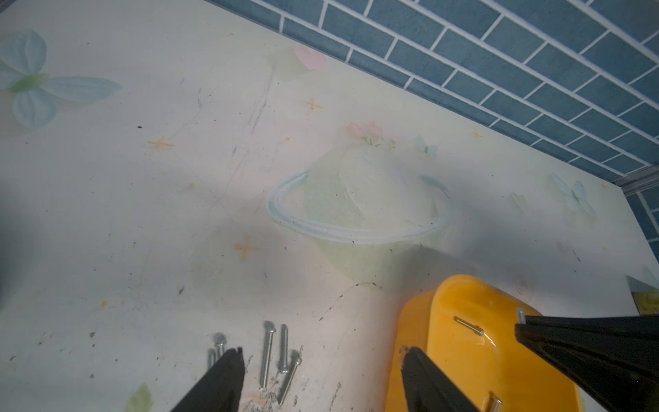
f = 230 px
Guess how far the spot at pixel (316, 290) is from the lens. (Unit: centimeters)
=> about 23 centimeters
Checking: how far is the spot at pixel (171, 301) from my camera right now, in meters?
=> about 0.19 meters
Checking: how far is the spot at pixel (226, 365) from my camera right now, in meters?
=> about 0.08 meters
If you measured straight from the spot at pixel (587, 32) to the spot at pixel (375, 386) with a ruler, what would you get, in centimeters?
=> about 56 centimeters
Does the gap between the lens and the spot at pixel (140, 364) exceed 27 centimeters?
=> no
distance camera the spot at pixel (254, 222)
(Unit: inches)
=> about 9 inches
